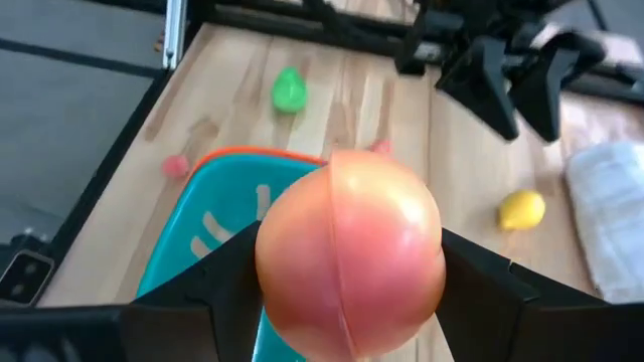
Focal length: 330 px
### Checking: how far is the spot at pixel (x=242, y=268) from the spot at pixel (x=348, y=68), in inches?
18.8

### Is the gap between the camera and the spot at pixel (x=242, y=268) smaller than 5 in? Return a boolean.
true

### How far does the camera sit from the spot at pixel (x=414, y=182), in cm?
8.6

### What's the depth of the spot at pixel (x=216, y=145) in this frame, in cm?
41.3

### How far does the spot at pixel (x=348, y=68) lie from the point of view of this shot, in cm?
50.6

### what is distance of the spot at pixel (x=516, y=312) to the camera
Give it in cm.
6.2

